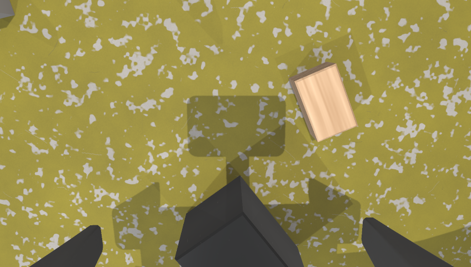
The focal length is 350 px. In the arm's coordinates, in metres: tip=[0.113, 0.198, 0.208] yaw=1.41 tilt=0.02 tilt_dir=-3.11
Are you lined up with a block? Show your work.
Block: at (234, 233)
Going straight down, the gripper lands at: (231, 141)
Offset right in the picture ≈ 0.001 m
Offset up in the picture ≈ -0.043 m
Picture right, in the arm's axes = (cos(yaw), sin(yaw)) = (cos(1.41), sin(1.41)) = (0.160, 0.987)
Picture up, in the arm's axes = (-sin(yaw), cos(yaw)) = (-0.987, 0.160)
Move = offset right × picture right + offset up × picture up = 0.001 × (0.160, 0.987) + (-0.043) × (-0.987, 0.160) = (0.043, -0.006) m
Goal = tip + move = (0.113, 0.198) + (0.043, -0.006) = (0.156, 0.192) m
Length of the move = √(0.043² + (-0.006)²) = 0.043 m
Lined up (within 0.02 m)? 0.043 ≥ 0.02, so no
